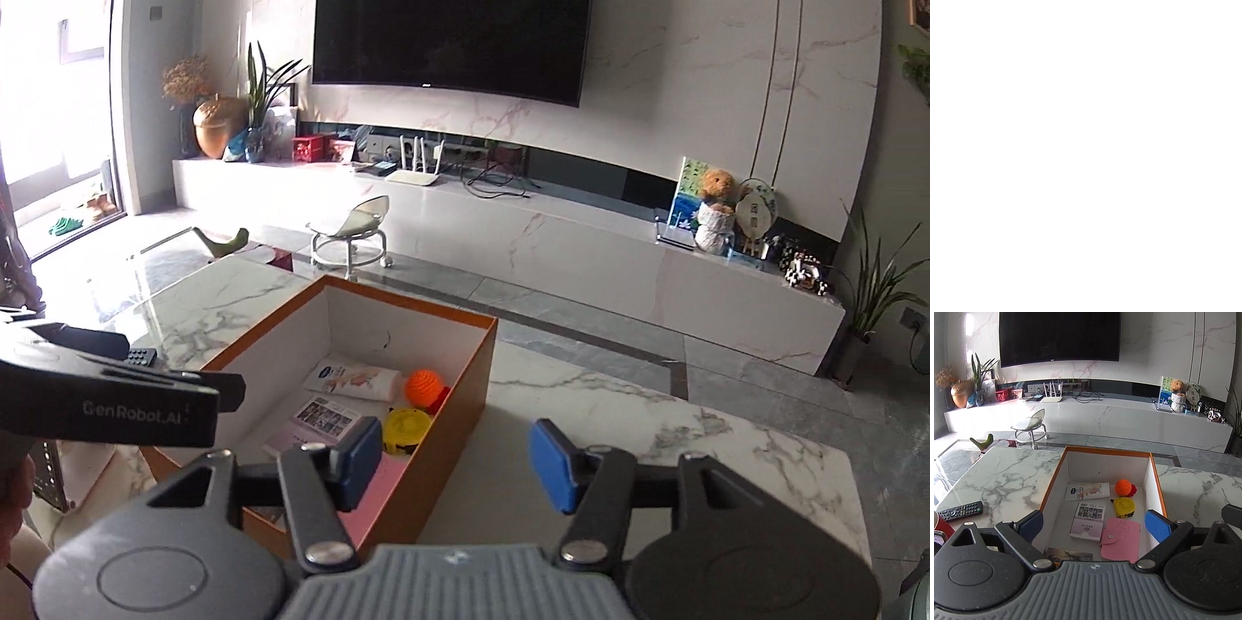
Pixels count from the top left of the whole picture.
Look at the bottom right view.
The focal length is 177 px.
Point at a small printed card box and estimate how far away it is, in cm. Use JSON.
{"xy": [1088, 522], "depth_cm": 36.5}
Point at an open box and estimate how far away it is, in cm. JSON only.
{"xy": [1111, 451], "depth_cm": 43.2}
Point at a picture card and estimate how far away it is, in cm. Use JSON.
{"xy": [1070, 555], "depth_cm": 30.4}
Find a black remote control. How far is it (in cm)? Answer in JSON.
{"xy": [961, 510], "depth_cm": 37.4}
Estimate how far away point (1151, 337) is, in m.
1.22
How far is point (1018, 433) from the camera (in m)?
1.52
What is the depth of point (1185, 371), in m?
1.35
